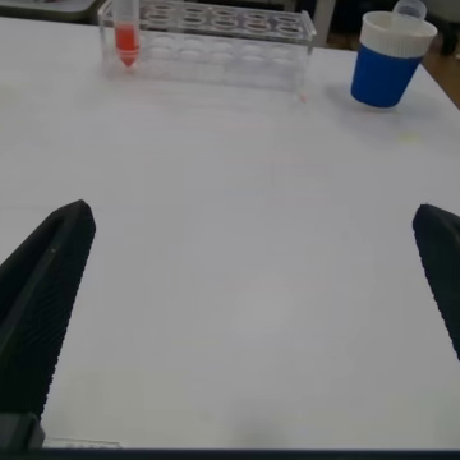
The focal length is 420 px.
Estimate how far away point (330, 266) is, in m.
0.311
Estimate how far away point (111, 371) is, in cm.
23.8
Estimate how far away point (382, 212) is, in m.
0.360
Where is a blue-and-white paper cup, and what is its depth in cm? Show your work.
Position in the image: (392, 50)
Edges: (378, 106), (398, 29)
Size in the image = sqrt((398 - 378)^2 + (106 - 29)^2) = 80 px
True size ≈ 8.5 cm
Depth = focal length * true size / size in the image = 420 * 8.5 / 80 = 44.6 cm
